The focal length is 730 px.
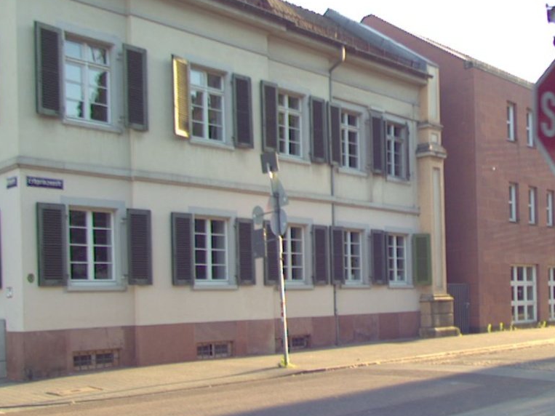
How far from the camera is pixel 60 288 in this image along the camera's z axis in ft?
49.3

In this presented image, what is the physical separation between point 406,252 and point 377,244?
5.99 feet

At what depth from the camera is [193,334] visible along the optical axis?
1684 cm

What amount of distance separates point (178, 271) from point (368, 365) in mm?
4768

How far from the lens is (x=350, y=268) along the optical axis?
841 inches

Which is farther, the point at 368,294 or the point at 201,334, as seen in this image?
the point at 368,294

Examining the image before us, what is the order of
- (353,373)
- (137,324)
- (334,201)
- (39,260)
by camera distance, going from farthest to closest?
(334,201) → (137,324) → (39,260) → (353,373)

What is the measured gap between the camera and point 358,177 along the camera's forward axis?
21.8 meters

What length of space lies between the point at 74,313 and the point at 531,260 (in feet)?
61.3

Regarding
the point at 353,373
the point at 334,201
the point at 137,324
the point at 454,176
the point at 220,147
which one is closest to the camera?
the point at 353,373

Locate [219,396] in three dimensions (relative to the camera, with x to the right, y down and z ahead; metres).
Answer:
(-0.89, 2.83, 11.14)

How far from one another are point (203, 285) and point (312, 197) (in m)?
4.38

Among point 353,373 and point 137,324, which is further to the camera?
point 137,324

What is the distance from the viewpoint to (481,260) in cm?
2509

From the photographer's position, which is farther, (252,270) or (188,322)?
(252,270)

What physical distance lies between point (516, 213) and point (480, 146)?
3.43 meters

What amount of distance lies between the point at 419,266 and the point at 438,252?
0.89 m

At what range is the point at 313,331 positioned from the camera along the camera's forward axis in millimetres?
19620

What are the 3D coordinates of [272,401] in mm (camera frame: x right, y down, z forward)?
(-73, 2666, 10122)

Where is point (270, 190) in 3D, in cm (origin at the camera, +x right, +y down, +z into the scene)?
(-12, -35, 1572)

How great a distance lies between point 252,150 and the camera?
18652 millimetres

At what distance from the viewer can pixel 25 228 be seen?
14744 mm

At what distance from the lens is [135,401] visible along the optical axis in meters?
11.0
